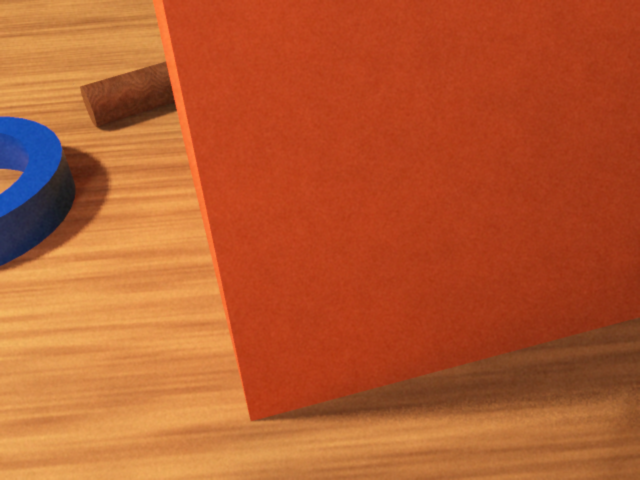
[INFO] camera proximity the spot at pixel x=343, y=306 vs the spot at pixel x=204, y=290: spot at pixel x=343, y=306
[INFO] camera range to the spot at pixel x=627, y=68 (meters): 0.190
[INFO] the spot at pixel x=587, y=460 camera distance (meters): 0.225
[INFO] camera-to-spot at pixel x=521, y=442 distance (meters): 0.231
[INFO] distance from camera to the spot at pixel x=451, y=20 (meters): 0.166
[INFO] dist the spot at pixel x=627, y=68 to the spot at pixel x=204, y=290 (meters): 0.186
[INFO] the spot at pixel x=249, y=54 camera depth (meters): 0.157
